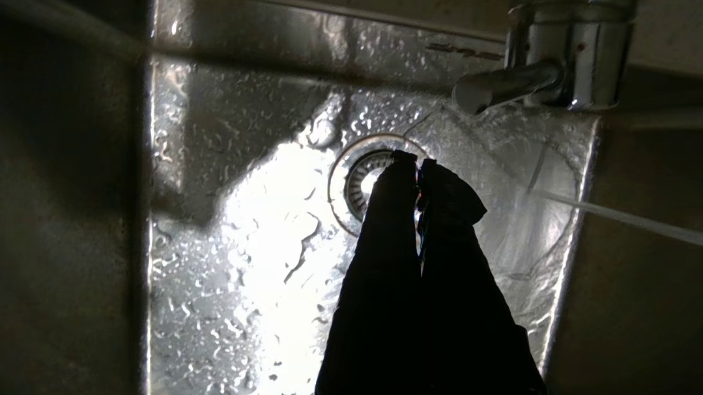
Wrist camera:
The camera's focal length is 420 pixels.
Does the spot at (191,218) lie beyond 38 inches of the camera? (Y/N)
N
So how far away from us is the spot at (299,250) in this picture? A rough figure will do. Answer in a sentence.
The depth of the spot at (299,250) is 44 centimeters.
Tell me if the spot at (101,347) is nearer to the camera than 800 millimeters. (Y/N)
Y
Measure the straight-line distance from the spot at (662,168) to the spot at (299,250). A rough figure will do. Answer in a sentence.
From the spot at (662,168) to the spot at (299,250) it is 35 centimeters.
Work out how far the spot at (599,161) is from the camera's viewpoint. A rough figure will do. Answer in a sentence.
In camera coordinates, the spot at (599,161) has a depth of 43 centimeters.
